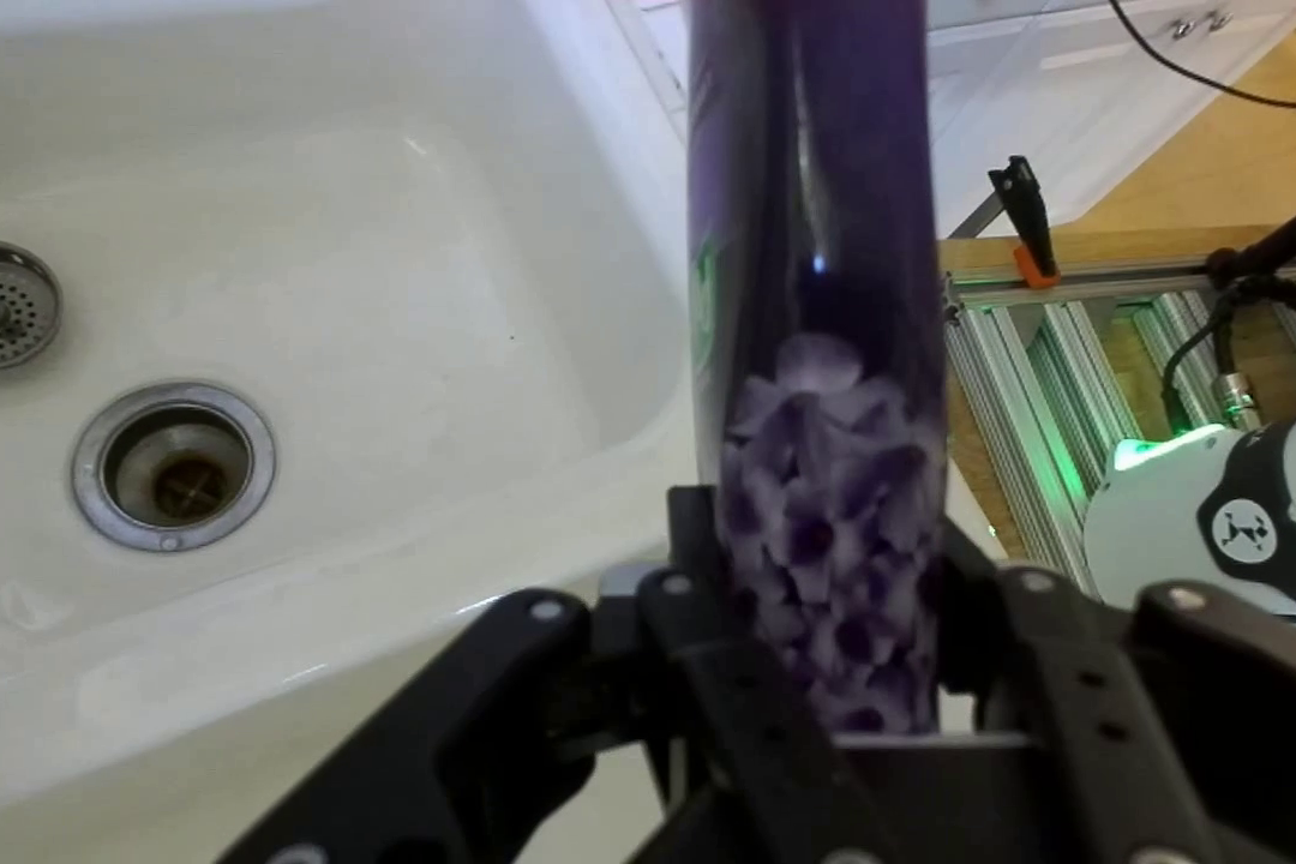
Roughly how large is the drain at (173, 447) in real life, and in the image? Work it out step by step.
Physical size ≈ 10.7 cm
Endpoints: (173, 383), (173, 550)
Size in the image = 550 − 383 = 167 px
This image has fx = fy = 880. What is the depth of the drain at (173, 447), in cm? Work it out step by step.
Distance from the camera = focal length × physical size ÷ size in the image = 880 × 10.7 ÷ 167 = 56.4 cm
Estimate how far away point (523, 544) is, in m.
0.415
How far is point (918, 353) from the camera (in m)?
0.126
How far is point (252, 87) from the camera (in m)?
0.580
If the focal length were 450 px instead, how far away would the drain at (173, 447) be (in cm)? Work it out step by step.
Distance from the camera = focal length × physical size ÷ size in the image = 450 × 10.7 ÷ 167 = 28.8 cm
